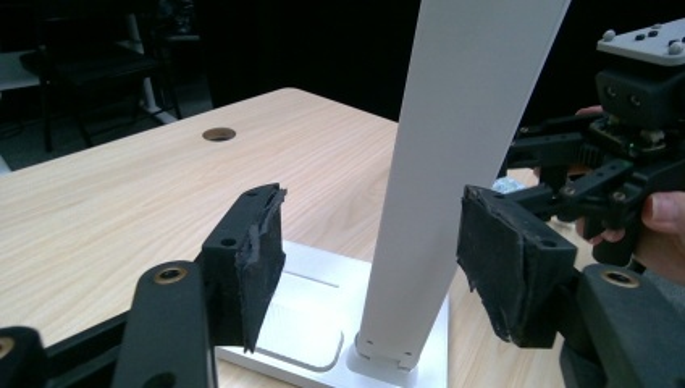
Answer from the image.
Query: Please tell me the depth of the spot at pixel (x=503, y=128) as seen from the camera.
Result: About 12.8 cm
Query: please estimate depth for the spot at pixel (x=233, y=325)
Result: About 7.5 cm
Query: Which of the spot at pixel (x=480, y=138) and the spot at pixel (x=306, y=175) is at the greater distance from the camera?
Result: The spot at pixel (x=306, y=175)
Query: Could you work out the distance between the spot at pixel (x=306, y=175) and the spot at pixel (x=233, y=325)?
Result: About 38.8 cm
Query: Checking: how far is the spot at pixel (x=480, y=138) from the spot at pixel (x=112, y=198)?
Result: About 39.9 cm
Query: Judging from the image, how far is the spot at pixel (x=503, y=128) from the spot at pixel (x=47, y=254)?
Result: About 38.0 cm
